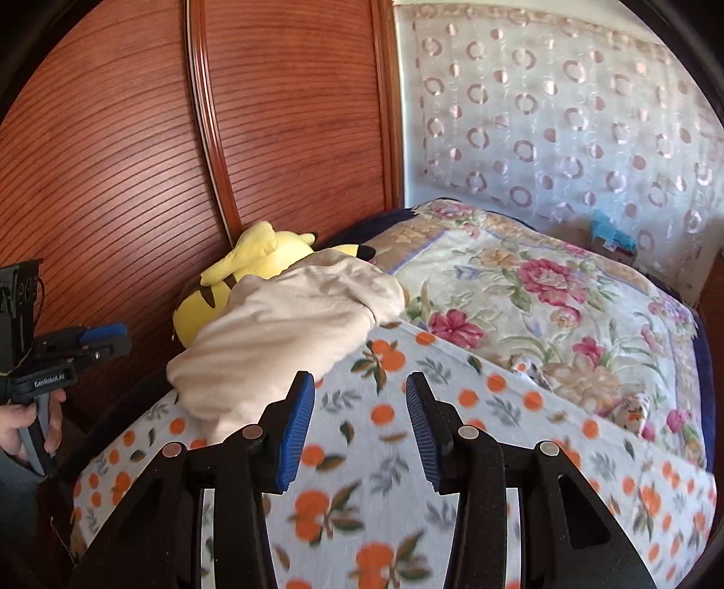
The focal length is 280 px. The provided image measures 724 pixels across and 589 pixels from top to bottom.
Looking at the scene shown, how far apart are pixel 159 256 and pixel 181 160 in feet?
0.738

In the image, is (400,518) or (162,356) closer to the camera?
(400,518)

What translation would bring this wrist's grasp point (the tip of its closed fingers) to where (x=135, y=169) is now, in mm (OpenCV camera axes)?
(-472, -334, 268)

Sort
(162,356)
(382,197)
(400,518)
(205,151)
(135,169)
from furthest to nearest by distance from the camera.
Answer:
(382,197)
(162,356)
(205,151)
(135,169)
(400,518)

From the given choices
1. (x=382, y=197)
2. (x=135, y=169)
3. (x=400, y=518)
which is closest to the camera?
(x=400, y=518)

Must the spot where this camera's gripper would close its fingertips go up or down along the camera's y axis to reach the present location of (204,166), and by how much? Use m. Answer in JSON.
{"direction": "up", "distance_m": 0.372}

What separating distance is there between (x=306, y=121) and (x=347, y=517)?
85.0 centimetres

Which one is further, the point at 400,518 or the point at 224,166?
the point at 224,166

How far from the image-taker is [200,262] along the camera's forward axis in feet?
2.030

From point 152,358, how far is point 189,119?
0.594 metres

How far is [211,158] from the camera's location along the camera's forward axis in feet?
1.666

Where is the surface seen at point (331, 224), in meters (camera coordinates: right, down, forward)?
(-0.092, -0.289, 0.905)

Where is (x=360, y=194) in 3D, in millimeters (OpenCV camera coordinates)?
(5, -418, 954)

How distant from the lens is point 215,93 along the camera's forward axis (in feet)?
1.408

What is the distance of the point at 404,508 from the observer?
171mm

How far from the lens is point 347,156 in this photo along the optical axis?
82.6 centimetres

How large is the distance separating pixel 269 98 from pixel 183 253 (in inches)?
17.43

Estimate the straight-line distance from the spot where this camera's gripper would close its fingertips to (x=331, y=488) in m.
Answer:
0.119

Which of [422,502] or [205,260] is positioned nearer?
[422,502]

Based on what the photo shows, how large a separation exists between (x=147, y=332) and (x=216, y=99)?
0.578 m

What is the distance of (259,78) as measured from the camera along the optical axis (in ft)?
1.589

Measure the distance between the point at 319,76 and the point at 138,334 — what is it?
84.8cm

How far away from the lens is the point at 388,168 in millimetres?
1006

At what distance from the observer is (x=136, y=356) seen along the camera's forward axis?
546 mm

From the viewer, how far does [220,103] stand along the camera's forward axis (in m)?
0.454

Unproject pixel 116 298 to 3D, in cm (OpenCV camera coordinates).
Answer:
(-55.1, -2.8, 46.3)

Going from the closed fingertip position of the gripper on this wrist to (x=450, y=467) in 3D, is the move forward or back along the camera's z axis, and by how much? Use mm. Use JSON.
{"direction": "back", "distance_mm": 64}
